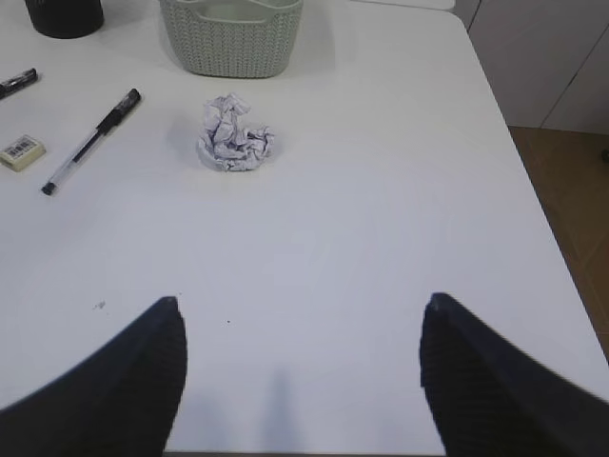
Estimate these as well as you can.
**Question:** Determine the left-right offset of the basket @ <229, 38> from the fingertips. In metres, please. Return JSON. Count right as positive.
**Answer:** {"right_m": -0.066}

**Question:** Determine the left-right offset of the eraser @ <26, 149> from the fingertips. In metres, please. Return JSON. Count right as positive.
**Answer:** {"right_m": -0.239}

**Question:** In the direction the gripper is pointing, how far off is the eraser @ <26, 149> (metres)? Return JSON.
**Answer:** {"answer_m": 0.310}

